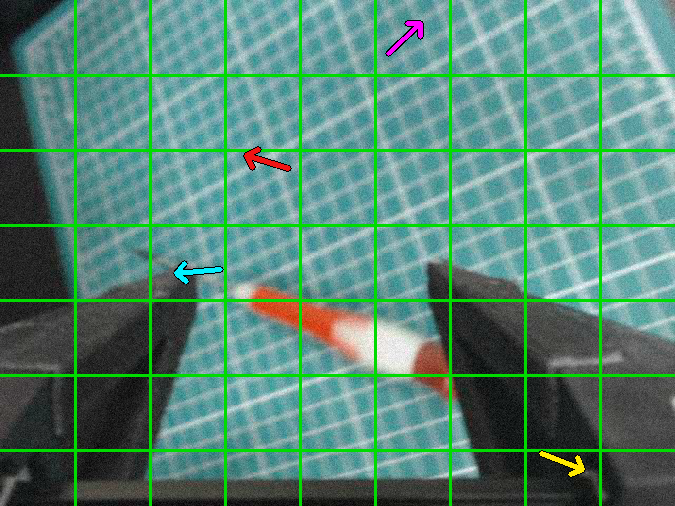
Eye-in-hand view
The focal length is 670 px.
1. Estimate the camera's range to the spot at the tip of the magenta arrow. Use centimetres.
27.4 cm
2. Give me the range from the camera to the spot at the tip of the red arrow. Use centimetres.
31.3 cm
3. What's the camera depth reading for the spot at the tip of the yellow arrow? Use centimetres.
9.3 cm
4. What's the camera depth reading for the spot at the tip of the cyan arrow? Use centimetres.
14.4 cm
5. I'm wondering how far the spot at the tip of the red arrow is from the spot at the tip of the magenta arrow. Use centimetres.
9.8 cm
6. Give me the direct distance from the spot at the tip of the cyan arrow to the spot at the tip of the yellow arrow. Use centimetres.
8.9 cm
